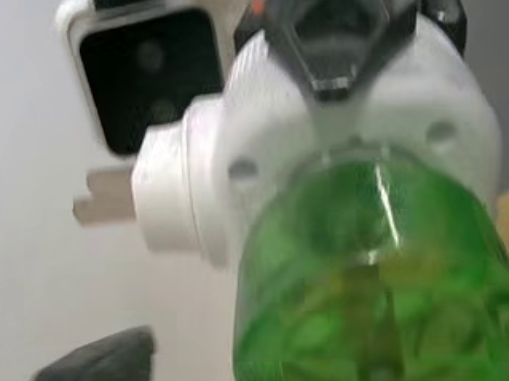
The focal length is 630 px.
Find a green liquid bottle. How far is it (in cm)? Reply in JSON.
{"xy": [386, 337], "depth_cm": 9.4}
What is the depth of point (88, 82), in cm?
18.6
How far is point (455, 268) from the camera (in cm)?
8.9
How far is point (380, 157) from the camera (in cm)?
10.8
